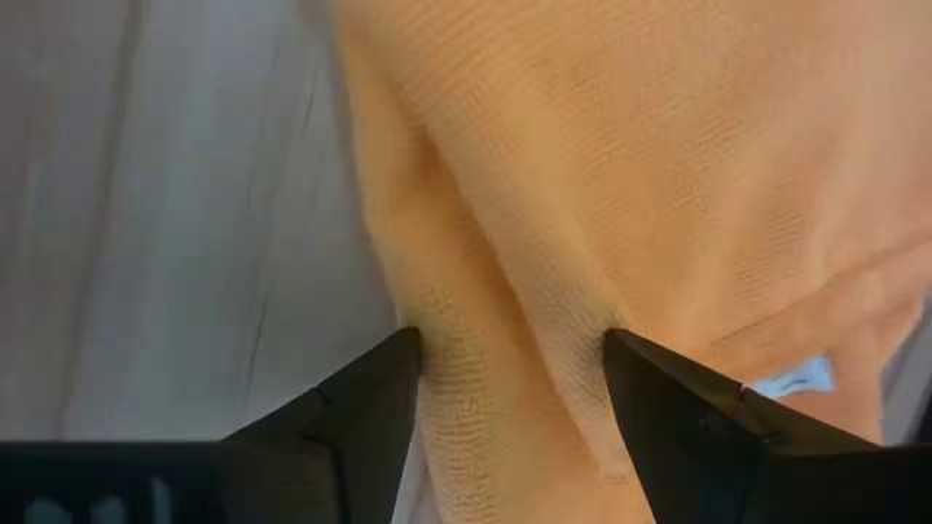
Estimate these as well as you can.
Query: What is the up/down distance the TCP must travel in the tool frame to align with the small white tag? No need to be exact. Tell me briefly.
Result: 4 cm down.
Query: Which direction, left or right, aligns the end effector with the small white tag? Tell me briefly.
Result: Hmm, right.
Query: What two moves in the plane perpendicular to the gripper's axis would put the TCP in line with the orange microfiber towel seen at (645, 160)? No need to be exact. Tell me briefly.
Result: It's 4 cm right and 4 cm up.
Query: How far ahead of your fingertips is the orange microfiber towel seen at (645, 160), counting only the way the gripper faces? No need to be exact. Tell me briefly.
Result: The orange microfiber towel: 3 cm.
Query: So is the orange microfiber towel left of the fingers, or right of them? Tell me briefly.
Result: Confirmed: right.
